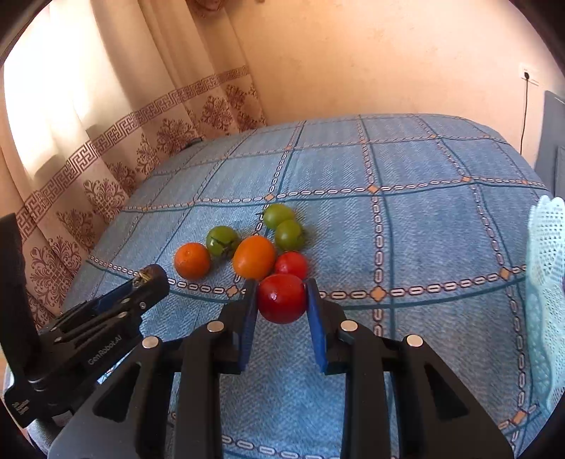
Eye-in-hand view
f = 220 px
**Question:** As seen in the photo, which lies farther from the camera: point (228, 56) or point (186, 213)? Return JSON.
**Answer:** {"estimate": "point (228, 56)"}

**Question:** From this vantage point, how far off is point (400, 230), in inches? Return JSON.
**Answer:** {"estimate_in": 7.1}

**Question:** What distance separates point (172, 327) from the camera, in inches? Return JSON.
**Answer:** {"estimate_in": 7.0}

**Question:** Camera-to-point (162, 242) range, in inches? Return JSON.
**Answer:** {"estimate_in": 10.5}

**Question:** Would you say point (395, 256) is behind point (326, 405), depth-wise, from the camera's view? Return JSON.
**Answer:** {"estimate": true}

